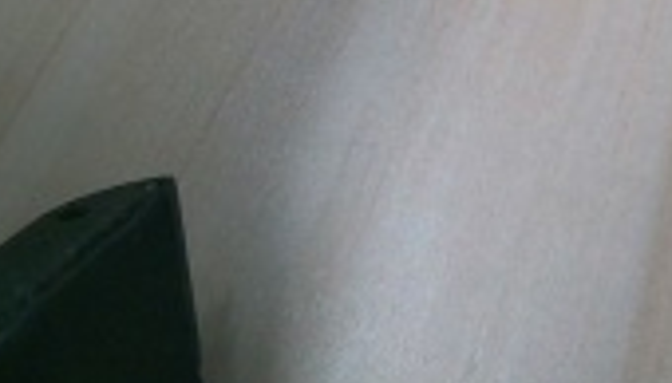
Q1. Now find how far the point at (x=13, y=45) is from the point at (x=511, y=21). Use millimeters.
A1. ~67 millimeters

Q2. camera-to-point at (x=13, y=45) minus camera-to-point at (x=61, y=357) in millimeters?
A2. ~57 millimeters

Q3. Estimate the true distance between the point at (x=69, y=258) and the point at (x=618, y=53). Use millimeters.
A3. ~72 millimeters

Q4. For this image, is the point at (x=361, y=317) less than 240 millimeters away from the camera?
A4. yes

Q5. Which lies at the greater depth: the point at (x=69, y=258) or the point at (x=543, y=88)?
A5. the point at (x=543, y=88)

Q6. Is the point at (x=511, y=21) less than 300 millimeters from the camera?
A6. yes

Q7. How far into the scene is the point at (x=618, y=53), counting from the camera in millimeters?
A7. ~109 millimeters

